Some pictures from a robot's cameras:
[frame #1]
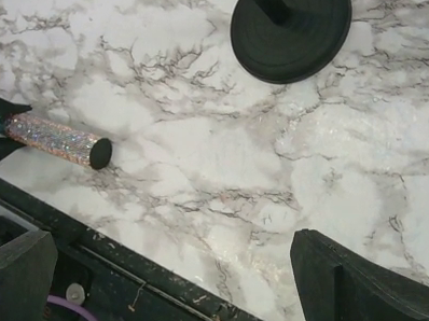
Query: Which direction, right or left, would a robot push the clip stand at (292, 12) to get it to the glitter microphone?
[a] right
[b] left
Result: b
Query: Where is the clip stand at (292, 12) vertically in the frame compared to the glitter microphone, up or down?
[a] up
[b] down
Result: a
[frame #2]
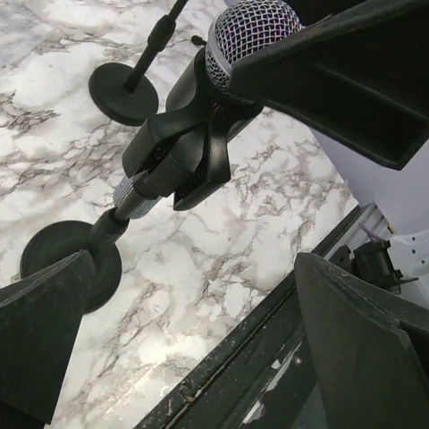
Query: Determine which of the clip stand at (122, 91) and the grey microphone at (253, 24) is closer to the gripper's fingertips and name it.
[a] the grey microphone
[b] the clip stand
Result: a
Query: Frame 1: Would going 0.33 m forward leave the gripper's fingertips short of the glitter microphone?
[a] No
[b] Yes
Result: a
